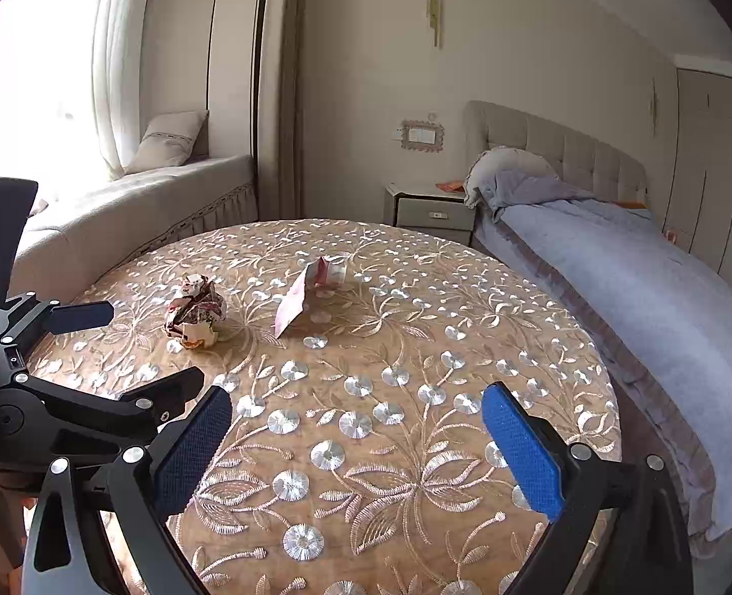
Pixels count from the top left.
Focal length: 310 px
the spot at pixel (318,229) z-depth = 625 millimetres
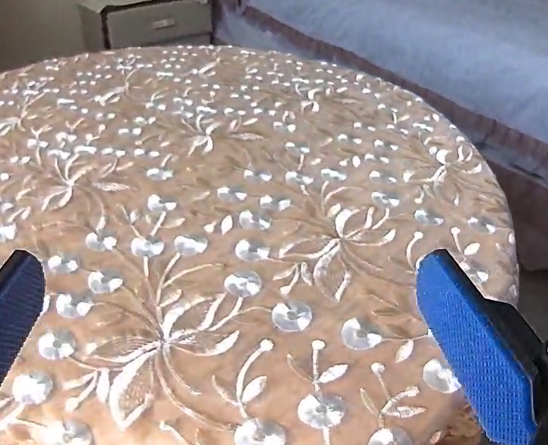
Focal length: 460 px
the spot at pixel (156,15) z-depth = 1588 millimetres
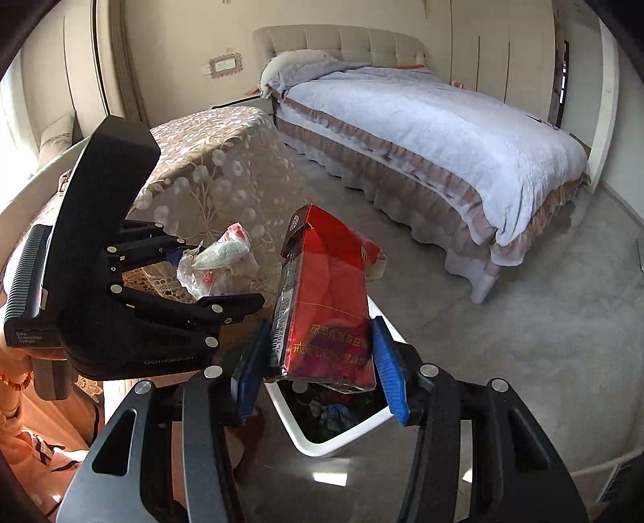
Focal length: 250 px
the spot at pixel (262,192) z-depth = 436 millimetres
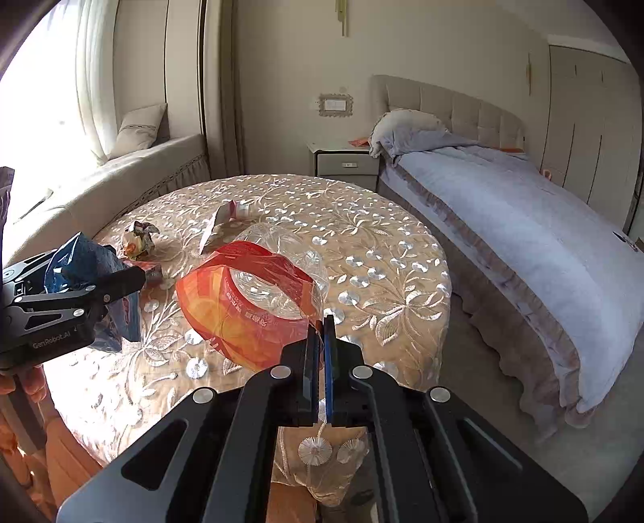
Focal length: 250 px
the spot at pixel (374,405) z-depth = 63 millimetres
